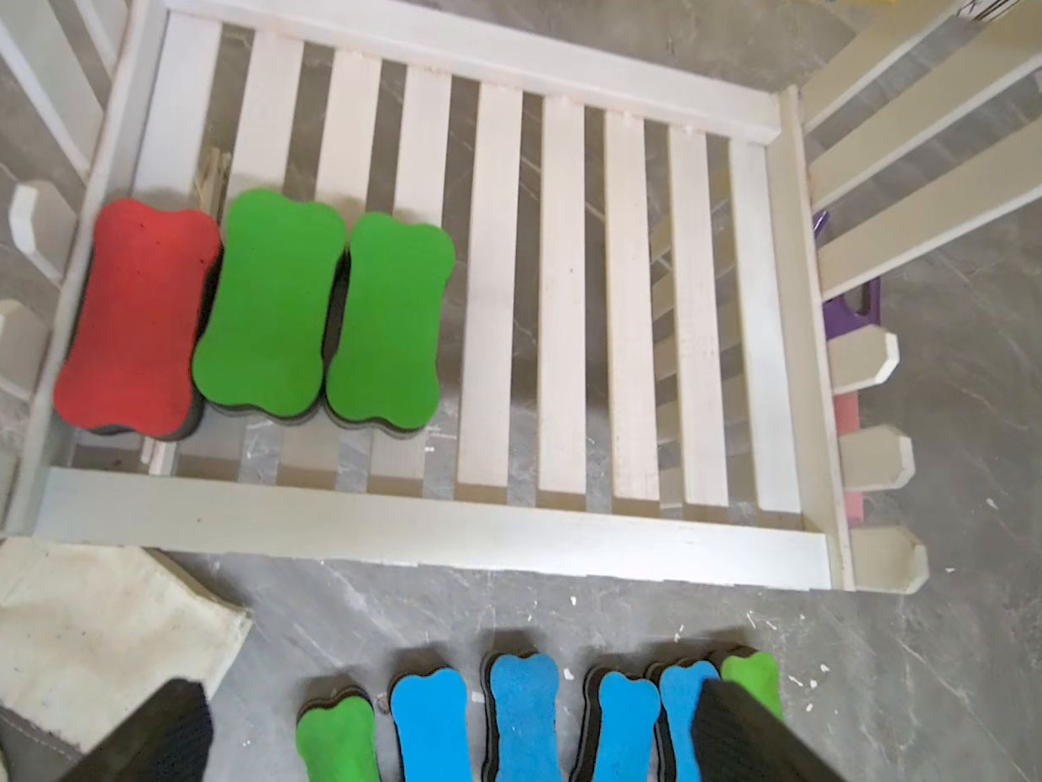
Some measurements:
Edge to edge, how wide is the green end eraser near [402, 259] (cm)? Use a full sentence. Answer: Edge to edge, the green end eraser near [402, 259] spans 3.2 cm.
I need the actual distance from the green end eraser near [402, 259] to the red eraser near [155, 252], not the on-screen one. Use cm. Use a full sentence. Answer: The red eraser near [155, 252] lies at a distance from the green end eraser near [402, 259] of about 7.8 cm.
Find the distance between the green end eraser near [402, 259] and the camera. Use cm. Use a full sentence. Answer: The depth of the green end eraser near [402, 259] is 19.5 cm.
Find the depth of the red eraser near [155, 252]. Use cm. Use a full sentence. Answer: The red eraser near [155, 252] is at a depth of 17.7 cm.
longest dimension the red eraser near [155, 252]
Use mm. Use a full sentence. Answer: The true length of the red eraser near [155, 252], not its pixel size, is 66 mm.
